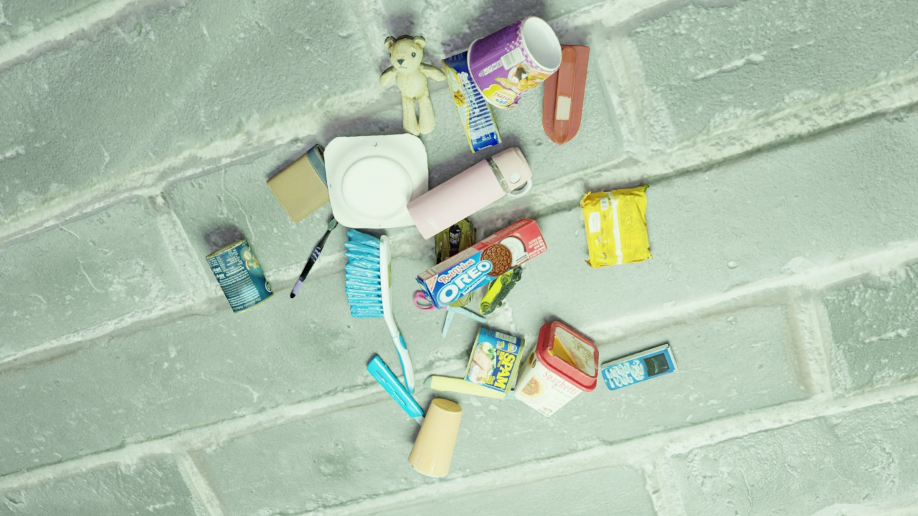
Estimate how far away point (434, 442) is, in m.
1.156
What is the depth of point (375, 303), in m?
1.119
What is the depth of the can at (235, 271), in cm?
113.8
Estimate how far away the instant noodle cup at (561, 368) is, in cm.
111.6
